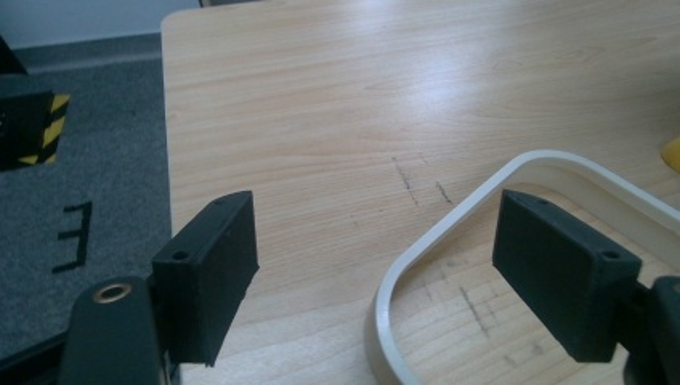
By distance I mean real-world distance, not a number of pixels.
- straight-line distance pixel (276,279) to pixel (169,284): 12.9 cm
- z offset pixel (388,50) from pixel (473,337): 15.6 cm
- pixel (149,34) depth from viewpoint: 131.6 cm
- pixel (396,194) z-depth: 22.8 cm
- pixel (169,284) depth from viewpoint: 6.5 cm
- sensor-to-pixel (276,279) distance: 19.0 cm
